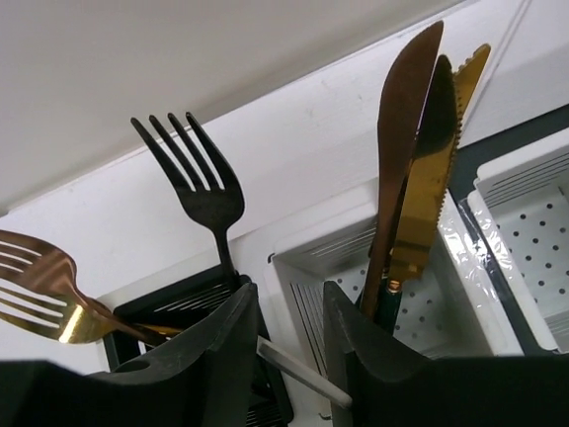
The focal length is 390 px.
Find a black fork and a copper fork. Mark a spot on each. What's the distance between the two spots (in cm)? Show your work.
Black fork: at (213, 205), depth ≈ 15.9 cm
Copper fork: at (27, 261), depth ≈ 17.0 cm
Difference across the image ≈ 8.8 cm
Depth difference = 17.0 − 15.9 = 1.1 cm
Distance = √(difference across the image² + depth difference²) = √(8.8² + 1.1²) = 8.9 cm
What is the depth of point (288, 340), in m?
0.172
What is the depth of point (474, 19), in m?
0.311
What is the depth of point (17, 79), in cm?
25.9
